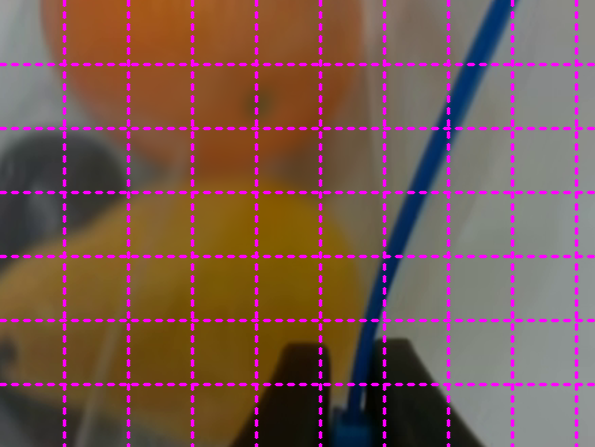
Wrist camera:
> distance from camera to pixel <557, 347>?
Estimated at 165 mm.
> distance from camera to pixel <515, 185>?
The depth is 171 mm.
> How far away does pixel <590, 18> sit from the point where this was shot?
I'd say 164 mm.
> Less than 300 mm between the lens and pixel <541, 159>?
Yes
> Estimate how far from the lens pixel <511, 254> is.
171 mm.
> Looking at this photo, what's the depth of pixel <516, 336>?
Its depth is about 170 mm.
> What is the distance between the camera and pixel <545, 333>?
About 167 mm.
